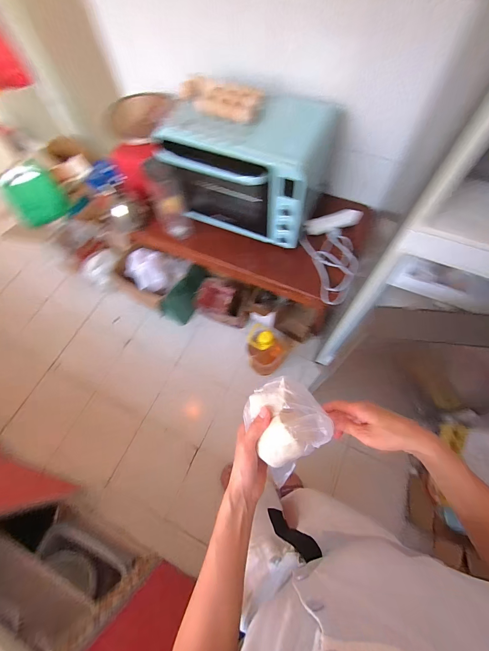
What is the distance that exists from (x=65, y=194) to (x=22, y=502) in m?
1.60

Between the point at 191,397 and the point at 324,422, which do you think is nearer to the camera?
the point at 324,422

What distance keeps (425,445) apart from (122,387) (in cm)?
135.5

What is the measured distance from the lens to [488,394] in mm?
886

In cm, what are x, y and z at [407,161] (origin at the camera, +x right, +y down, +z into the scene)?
(53.1, -53.5, 89.8)

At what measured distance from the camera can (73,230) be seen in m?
1.47

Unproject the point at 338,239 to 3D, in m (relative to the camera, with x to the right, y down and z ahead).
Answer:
(0.371, -0.337, 1.085)

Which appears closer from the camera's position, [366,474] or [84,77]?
[366,474]

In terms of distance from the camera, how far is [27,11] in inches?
51.01

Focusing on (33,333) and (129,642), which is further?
(33,333)

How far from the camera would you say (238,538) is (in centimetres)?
33.2

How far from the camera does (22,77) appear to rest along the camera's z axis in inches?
60.16

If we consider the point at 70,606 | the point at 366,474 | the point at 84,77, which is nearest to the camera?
the point at 70,606

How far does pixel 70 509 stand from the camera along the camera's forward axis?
1044 mm

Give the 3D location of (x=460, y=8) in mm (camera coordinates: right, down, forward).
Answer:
(514, -756, 657)

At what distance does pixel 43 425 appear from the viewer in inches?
52.89

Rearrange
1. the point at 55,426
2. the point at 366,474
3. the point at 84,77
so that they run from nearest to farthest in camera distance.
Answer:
the point at 366,474 < the point at 55,426 < the point at 84,77

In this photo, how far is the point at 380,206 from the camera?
1042 millimetres

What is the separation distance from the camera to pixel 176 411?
4.377 feet

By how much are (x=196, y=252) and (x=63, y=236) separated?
838 millimetres

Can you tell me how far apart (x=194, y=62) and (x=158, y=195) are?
1.963 feet

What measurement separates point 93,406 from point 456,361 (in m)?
1.56

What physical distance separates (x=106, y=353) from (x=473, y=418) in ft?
5.29
